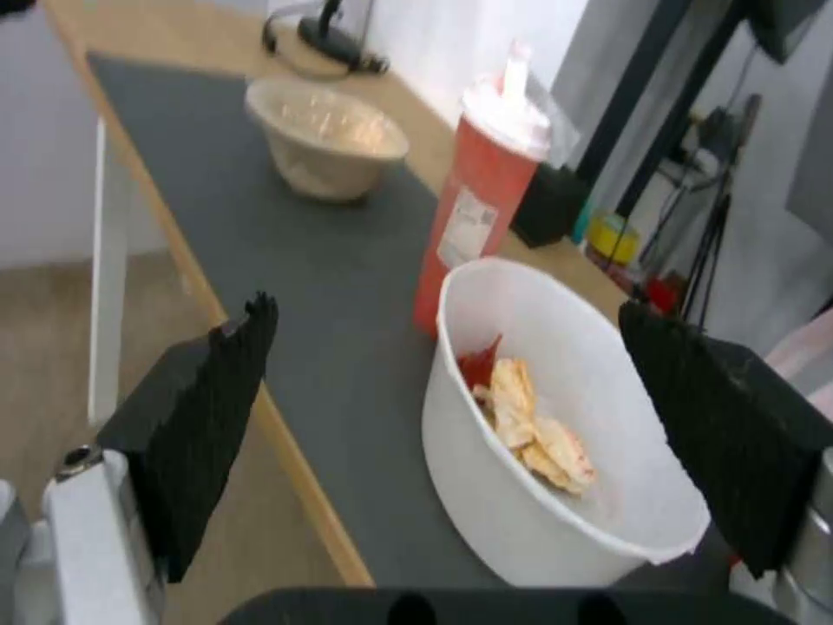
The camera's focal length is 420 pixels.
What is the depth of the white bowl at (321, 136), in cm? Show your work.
Physical size ≈ 14.2 cm
Edges: (302, 194), (336, 92)
Size in pixels = √((336 - 302)² + (194 - 92)²) = 108 px
Distance from the camera = focal length · physical size / size in pixels = 420 · 14.2 / 108 = 55.2 cm
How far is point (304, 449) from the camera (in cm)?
31.5
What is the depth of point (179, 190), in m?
0.42
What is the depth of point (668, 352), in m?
0.10
